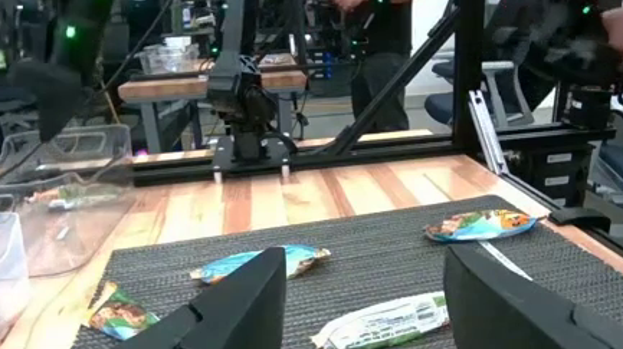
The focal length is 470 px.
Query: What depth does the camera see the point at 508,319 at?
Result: 74 mm
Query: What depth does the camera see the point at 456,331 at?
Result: 95 mm
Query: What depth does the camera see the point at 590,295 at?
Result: 397 mm
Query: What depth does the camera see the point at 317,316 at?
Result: 393 mm
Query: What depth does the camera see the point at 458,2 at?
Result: 731 mm
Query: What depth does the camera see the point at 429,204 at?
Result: 608 mm
